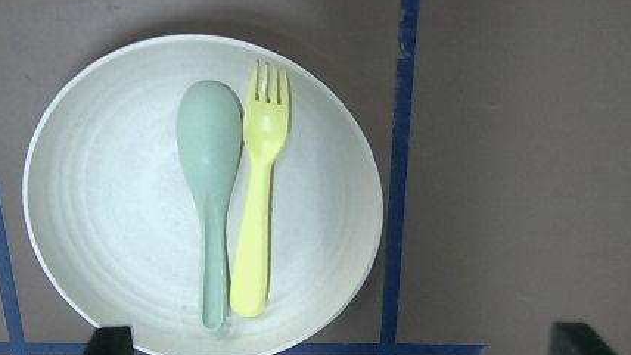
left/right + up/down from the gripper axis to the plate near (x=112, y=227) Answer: Left by 4.8 inches, down by 1.9 inches
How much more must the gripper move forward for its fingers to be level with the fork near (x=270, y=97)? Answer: Approximately 8.8 inches
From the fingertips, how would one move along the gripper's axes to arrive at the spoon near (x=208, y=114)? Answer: Left by 2.4 inches, up by 0.9 inches, forward by 8.9 inches
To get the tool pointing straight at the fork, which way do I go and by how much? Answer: Left by 1.1 inches, up by 1.3 inches
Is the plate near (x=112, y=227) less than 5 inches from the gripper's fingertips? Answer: No
